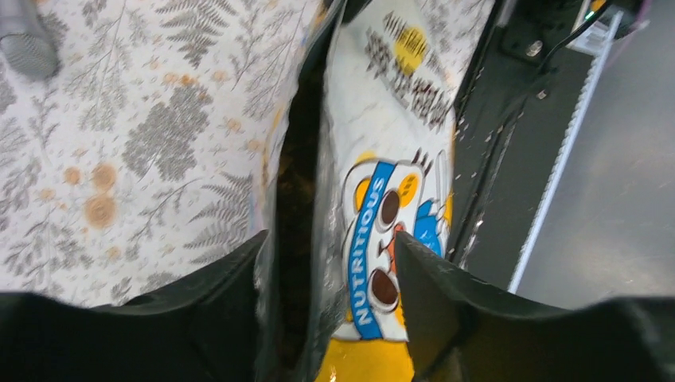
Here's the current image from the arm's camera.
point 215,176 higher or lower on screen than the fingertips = Higher.
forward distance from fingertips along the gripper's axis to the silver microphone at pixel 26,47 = 11.1 inches.
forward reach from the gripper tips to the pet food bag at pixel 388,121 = 2.7 inches.
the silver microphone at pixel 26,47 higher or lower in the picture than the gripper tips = Higher.
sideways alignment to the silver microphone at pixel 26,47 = 13.5 inches left.
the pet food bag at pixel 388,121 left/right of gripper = Right.
